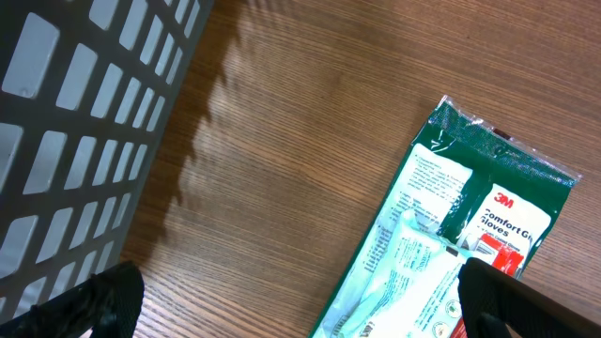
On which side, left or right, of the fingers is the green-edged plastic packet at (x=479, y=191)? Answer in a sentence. To reach the green-edged plastic packet at (x=479, y=191), the hand has to go right.
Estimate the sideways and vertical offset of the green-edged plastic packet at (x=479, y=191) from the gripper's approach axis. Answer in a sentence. The sideways and vertical offset from the gripper's axis to the green-edged plastic packet at (x=479, y=191) is 14.9 centimeters to the right and 5.5 centimeters down.
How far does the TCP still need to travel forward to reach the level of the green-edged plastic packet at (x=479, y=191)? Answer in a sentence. Depth-wise, along the approach, the green-edged plastic packet at (x=479, y=191) lies in front of the fingers by 14.9 centimeters.
